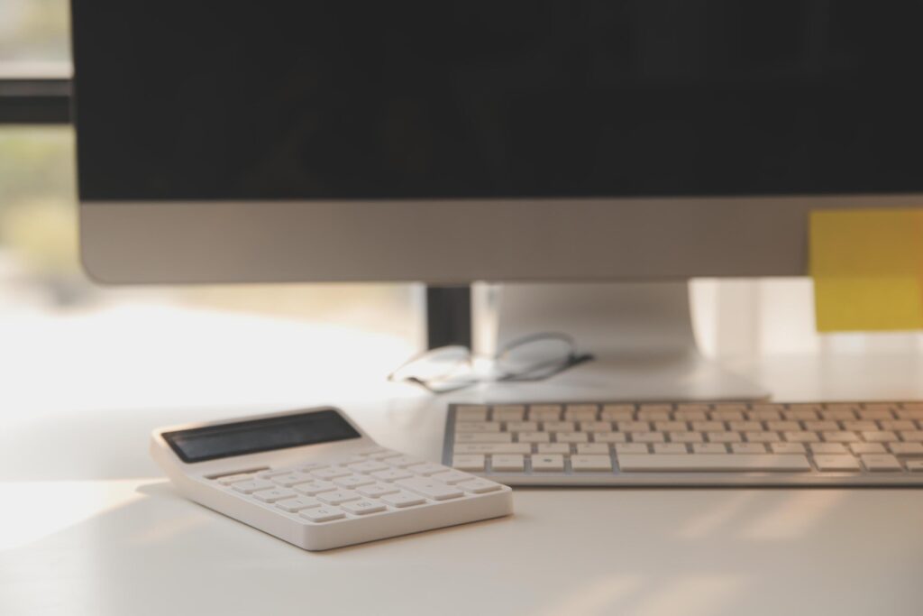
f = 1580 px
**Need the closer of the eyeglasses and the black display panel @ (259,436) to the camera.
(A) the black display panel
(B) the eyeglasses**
A

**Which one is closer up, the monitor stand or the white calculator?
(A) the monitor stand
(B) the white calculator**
B

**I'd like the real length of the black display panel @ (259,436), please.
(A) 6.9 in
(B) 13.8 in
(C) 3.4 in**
C

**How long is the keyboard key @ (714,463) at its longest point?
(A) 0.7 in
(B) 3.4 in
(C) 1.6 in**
B

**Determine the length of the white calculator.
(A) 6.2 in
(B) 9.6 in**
A

